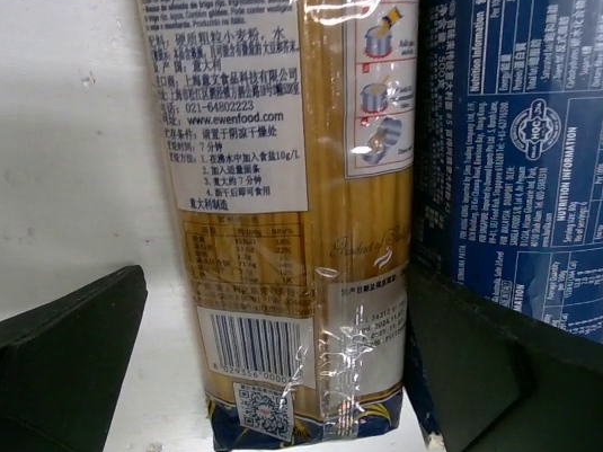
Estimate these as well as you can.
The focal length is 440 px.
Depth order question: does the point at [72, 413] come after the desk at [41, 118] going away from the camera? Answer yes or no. No
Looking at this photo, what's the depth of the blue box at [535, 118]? About 0.109 m
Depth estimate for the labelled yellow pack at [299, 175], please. About 0.123 m
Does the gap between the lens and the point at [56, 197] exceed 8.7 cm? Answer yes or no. Yes
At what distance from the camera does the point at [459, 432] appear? About 0.107 m
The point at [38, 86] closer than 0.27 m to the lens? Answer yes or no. Yes
